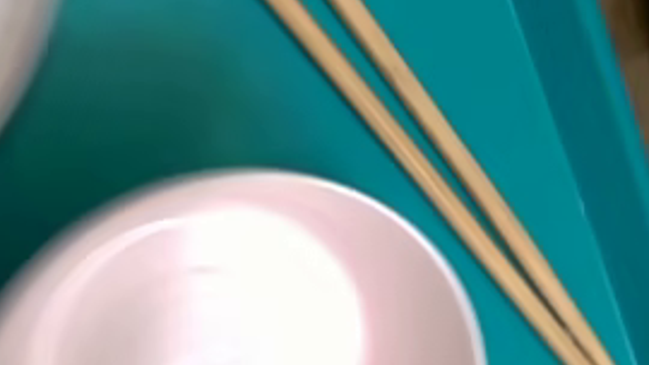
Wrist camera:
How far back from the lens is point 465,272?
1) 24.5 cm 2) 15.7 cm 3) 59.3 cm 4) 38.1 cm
1
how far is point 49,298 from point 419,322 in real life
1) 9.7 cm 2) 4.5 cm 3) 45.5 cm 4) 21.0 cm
1
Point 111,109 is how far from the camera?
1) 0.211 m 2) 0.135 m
1
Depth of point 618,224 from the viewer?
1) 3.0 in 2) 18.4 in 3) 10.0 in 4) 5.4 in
3
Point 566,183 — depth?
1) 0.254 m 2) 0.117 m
1
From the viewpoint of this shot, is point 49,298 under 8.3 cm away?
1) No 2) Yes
1
